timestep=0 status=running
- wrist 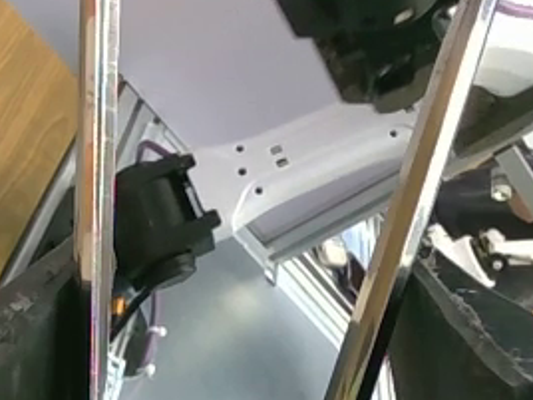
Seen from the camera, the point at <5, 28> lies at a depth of 29.2 inches.
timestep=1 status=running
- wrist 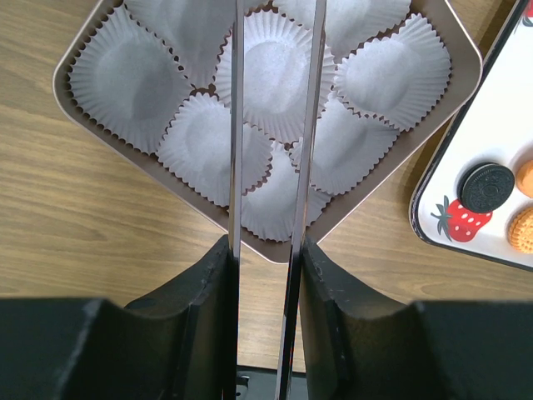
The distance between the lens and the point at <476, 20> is 9.2 inches.
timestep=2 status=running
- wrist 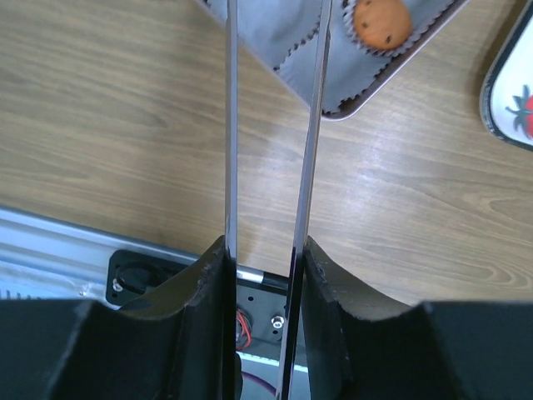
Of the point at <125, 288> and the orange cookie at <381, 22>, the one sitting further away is the point at <125, 288>.
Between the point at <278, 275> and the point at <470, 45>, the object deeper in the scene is the point at <278, 275>.
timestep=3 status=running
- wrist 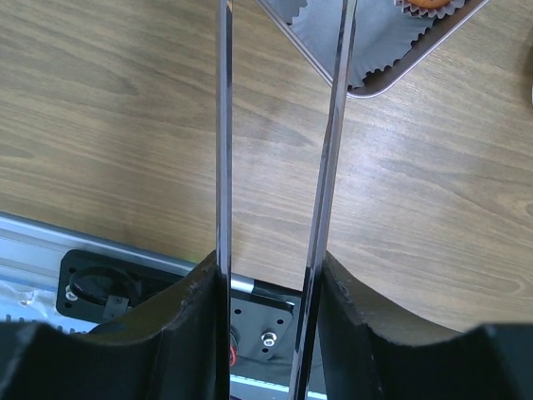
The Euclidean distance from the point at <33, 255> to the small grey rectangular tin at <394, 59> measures 12.0 inches.
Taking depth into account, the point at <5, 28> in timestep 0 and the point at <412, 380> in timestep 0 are 27.9 inches apart.
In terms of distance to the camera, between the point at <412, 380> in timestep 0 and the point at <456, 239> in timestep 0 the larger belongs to the point at <456, 239> in timestep 0.
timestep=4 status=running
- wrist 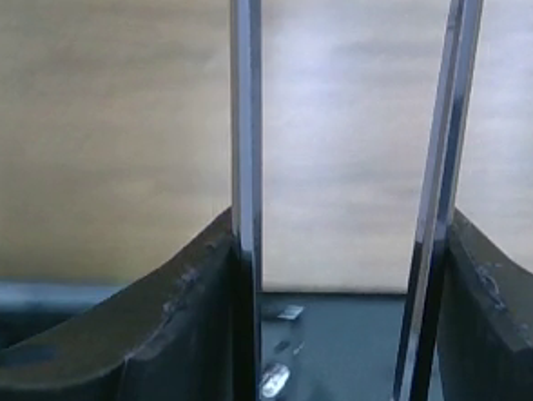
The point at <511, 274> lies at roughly 4.0 inches from the camera.
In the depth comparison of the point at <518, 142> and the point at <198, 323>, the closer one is the point at <198, 323>.
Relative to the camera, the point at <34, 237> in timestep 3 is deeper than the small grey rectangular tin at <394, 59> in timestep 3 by 3.8 inches.
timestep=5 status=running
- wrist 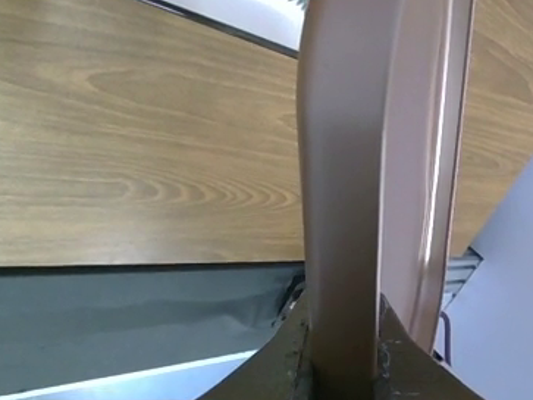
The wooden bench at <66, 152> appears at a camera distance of 14.8 inches.
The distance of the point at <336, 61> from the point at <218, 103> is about 13.5 inches.
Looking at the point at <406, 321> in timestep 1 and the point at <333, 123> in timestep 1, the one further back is the point at <333, 123> in timestep 1.
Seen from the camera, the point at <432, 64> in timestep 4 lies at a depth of 13.2 inches.
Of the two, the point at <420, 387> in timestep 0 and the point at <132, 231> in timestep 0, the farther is the point at <132, 231> in timestep 0.
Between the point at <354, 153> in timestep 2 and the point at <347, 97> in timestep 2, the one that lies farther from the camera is the point at <354, 153> in timestep 2.
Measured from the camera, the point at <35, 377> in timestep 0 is 3.9 inches away.
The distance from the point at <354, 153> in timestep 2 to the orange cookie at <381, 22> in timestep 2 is 4.1 inches.
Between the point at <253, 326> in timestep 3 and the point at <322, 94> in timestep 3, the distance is 8.5 inches.
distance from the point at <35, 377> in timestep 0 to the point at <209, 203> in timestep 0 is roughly 18.5 inches
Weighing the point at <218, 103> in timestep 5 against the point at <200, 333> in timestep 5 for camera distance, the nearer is the point at <218, 103> in timestep 5.
